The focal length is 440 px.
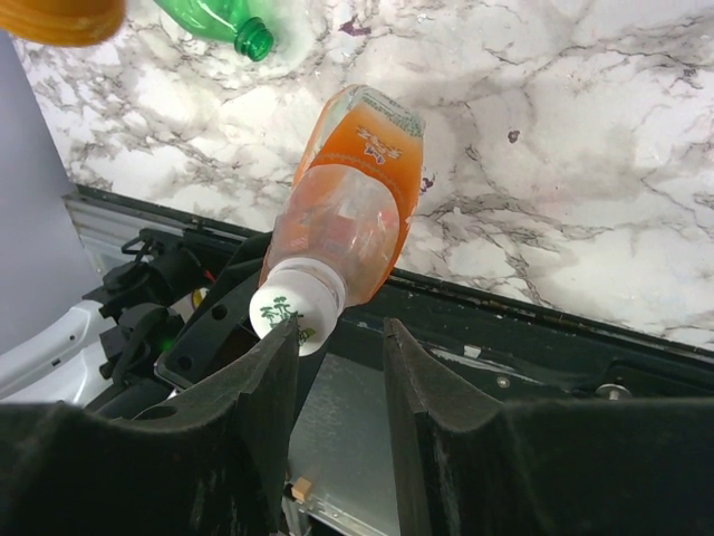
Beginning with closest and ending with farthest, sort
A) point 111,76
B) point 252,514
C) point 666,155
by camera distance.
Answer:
point 252,514 → point 666,155 → point 111,76

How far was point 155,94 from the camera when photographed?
482mm

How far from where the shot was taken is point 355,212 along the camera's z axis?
172 millimetres

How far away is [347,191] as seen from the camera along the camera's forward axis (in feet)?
0.571

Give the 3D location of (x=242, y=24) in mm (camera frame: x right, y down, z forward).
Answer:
(-94, -197, 346)

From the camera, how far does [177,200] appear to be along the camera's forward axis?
559mm

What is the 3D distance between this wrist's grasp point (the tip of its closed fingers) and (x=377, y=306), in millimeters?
323

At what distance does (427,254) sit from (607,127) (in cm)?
17.6

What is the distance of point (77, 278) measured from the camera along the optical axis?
29.99 inches

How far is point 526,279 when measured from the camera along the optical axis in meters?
0.369

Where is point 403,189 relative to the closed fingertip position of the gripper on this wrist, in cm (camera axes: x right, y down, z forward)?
(2.4, -5.4, 3.6)

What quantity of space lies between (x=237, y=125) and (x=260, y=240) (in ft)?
0.714

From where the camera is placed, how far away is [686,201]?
0.282 meters

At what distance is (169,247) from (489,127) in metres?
0.455

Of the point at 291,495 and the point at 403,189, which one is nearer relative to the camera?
the point at 403,189

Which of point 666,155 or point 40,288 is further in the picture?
point 40,288

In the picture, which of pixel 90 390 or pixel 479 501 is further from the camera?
pixel 90 390

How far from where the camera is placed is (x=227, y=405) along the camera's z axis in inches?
3.02

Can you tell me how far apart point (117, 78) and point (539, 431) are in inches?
23.62

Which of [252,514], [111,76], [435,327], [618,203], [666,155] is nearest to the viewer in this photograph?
[252,514]

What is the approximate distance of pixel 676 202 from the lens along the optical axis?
28.6cm

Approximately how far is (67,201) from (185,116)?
37.5cm

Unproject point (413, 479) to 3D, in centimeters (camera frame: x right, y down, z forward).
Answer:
(0.8, 3.3, 6.9)

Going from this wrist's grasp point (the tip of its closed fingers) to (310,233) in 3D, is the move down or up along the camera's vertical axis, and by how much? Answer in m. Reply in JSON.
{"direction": "up", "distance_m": 0.034}

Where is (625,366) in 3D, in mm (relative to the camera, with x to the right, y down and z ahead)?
(219, 79, 358)

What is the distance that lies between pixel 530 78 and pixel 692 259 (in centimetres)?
16.7

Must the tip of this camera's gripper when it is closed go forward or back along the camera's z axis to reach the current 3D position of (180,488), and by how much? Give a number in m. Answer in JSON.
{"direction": "back", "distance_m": 0.093}
